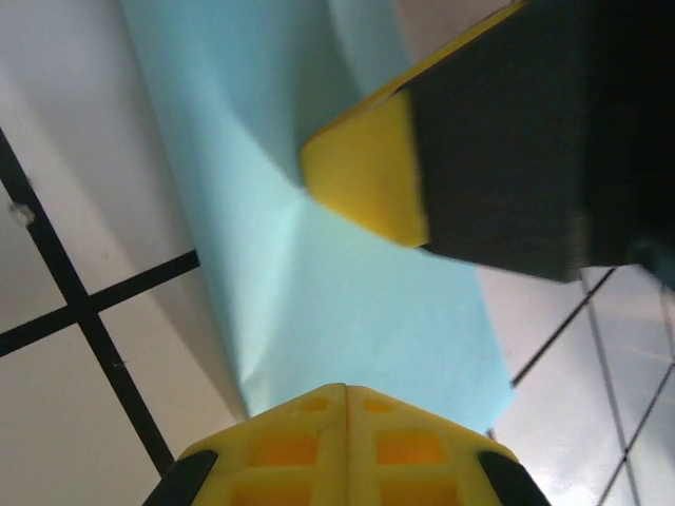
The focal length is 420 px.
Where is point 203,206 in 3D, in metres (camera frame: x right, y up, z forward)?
(-0.031, 0.012, 0.098)

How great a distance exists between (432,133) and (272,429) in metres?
0.062

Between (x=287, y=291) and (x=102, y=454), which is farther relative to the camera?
(x=287, y=291)

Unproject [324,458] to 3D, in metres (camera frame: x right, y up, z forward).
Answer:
(-0.002, -0.031, 0.063)

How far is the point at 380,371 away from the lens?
0.427 ft

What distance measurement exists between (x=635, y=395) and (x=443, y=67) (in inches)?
10.27

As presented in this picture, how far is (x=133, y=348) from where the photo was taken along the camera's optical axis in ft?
0.290

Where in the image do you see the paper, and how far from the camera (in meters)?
(348,317), 0.123 meters

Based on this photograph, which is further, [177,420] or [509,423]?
[509,423]

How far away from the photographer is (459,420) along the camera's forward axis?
0.496 feet

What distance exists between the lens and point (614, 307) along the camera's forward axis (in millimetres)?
234

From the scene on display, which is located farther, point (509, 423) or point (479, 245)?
point (509, 423)

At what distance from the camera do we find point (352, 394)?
85mm

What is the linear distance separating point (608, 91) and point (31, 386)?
121 millimetres

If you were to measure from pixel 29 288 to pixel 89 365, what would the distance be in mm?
19

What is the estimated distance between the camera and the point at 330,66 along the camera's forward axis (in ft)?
0.398

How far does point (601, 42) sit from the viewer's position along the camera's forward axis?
70 millimetres

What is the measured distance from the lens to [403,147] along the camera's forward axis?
83 millimetres
